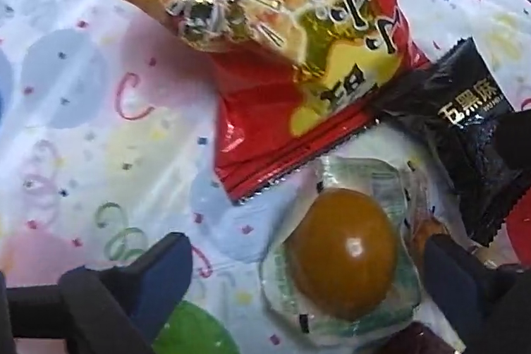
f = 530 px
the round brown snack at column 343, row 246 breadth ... 1.5in
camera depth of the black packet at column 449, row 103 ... 7.8in
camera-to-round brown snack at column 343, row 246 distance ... 6.8in
